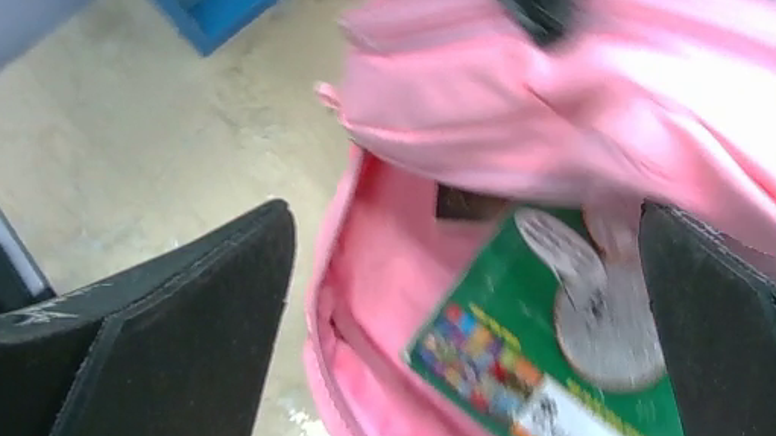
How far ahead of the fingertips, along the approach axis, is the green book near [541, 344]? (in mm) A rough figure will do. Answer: 18
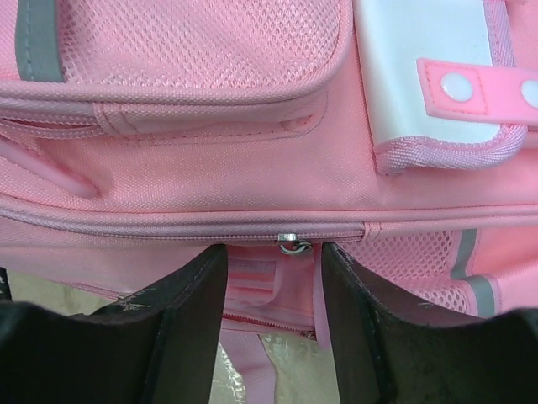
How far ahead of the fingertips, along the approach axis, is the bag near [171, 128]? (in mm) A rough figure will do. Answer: 5
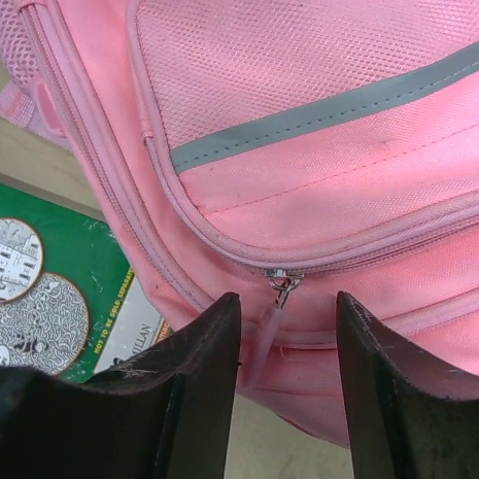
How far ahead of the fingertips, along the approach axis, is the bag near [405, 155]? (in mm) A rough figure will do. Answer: 36
